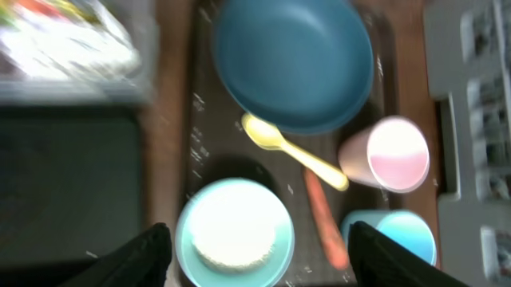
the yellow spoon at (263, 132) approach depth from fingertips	9.0 in
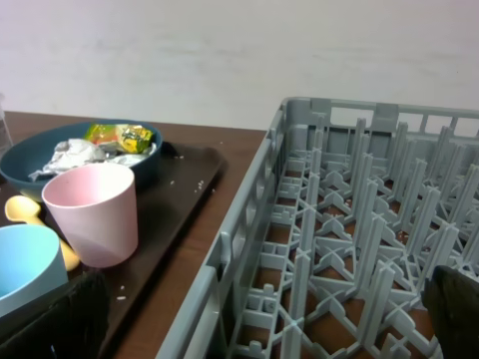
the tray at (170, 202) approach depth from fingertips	11.4 in
